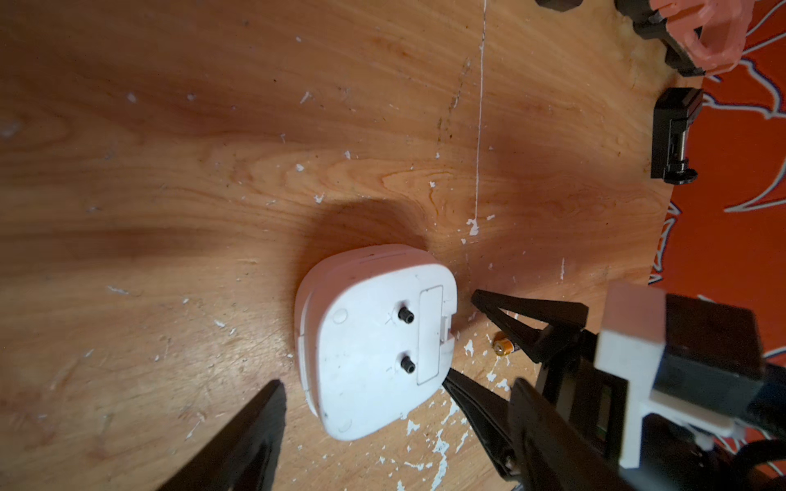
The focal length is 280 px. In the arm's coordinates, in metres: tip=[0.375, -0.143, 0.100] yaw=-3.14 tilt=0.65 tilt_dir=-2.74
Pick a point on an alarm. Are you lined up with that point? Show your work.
Alarm: pixel (373, 344)
Where the gripper would land if it went straight down: (346, 336)
Gap right in the picture ~ 0.015 m
Gap up in the picture ~ -0.009 m
Picture right, in the arm's axes = (cos(yaw), sin(yaw)) = (cos(-3.14), sin(-3.14)) = (-1.000, -0.002)
Picture up, in the arm's axes = (-sin(yaw), cos(yaw)) = (0.002, -1.000)
Move = gap right * picture right + gap up * picture up = 0.015 * (-1.000, -0.002) + (-0.009) * (0.002, -1.000) = (-0.015, 0.009) m
Target = tip + move = (0.375, -0.143) + (-0.015, 0.009) = (0.360, -0.134) m
Distance to move = sqrt((-0.015)**2 + 0.009**2) = 0.017 m
Lined up (within 0.02 m)? 0.017 < 0.02, so yes
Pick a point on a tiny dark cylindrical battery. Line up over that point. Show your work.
Tiny dark cylindrical battery: pixel (504, 348)
Where the gripper would land if it went straight down: (346, 336)
Gap right in the picture ~ 0.173 m
Gap up in the picture ~ -0.086 m
Picture right, in the arm's axes = (cos(yaw), sin(yaw)) = (cos(-3.14), sin(-3.14)) = (-1.000, -0.002)
Picture up, in the arm's axes = (-sin(yaw), cos(yaw)) = (0.002, -1.000)
Move = gap right * picture right + gap up * picture up = 0.173 * (-1.000, -0.002) + (-0.086) * (0.002, -1.000) = (-0.173, 0.086) m
Target = tip + move = (0.375, -0.143) + (-0.173, 0.086) = (0.202, -0.057) m
Distance to move = sqrt((-0.173)**2 + 0.086**2) = 0.193 m
Lined up before the move (within 0.02 m)? 0.193 >= 0.02, so no
